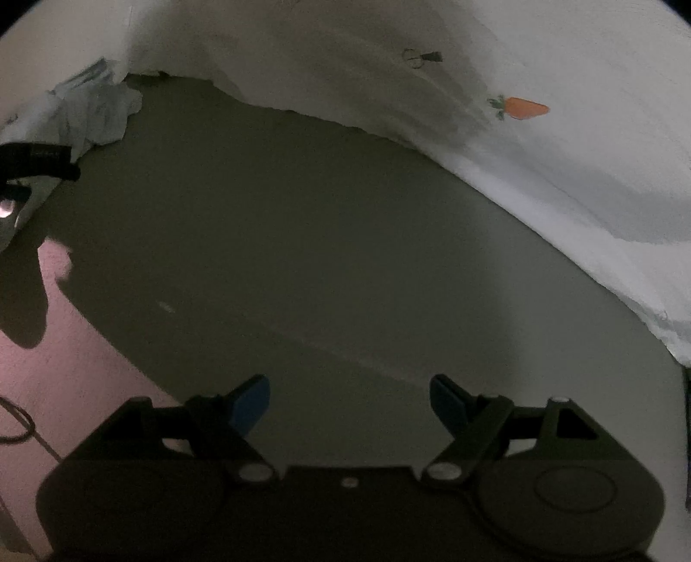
Query: How much farther away does point <277, 94> sit than the spot @ <302, 238>? Round it. Write numbers in words.
Result: eleven centimetres
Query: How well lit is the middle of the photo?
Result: It is dim, with a large shadowy grey area.
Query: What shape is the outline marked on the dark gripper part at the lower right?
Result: An oval
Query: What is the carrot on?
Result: The white cloth-like surface
Query: How far into the scene is point <207, 235>, counting from the camera? Round it. Write numbers in words.
Result: twenty-four centimetres
